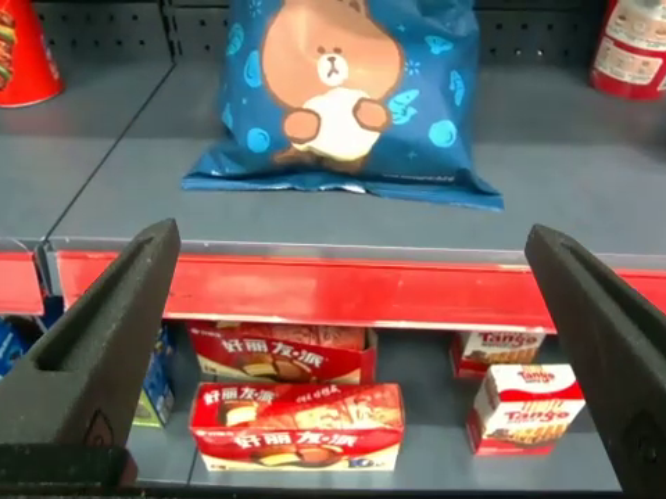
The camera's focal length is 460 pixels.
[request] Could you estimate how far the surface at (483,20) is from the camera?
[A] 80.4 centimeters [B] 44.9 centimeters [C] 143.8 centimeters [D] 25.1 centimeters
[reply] [B] 44.9 centimeters
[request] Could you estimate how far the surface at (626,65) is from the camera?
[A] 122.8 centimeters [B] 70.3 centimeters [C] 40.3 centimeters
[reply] [C] 40.3 centimeters
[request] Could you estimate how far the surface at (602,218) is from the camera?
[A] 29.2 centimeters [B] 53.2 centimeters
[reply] [A] 29.2 centimeters
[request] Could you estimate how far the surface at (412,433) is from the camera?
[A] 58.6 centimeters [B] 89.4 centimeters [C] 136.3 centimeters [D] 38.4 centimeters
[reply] [A] 58.6 centimeters
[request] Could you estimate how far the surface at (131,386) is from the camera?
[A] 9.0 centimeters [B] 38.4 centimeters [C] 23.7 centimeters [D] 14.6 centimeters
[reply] [A] 9.0 centimeters
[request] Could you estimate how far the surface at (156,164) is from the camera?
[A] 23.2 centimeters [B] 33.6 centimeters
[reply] [B] 33.6 centimeters
